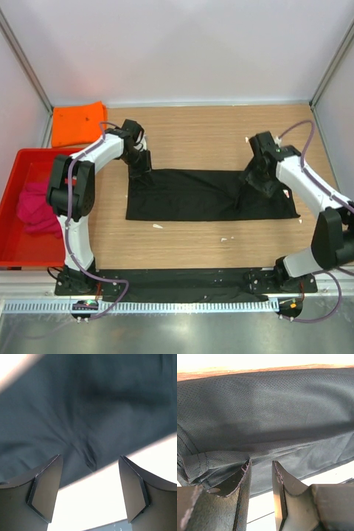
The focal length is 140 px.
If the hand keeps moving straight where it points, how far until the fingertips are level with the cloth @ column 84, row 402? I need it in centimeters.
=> 8.5
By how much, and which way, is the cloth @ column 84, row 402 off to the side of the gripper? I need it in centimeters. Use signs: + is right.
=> -0.8
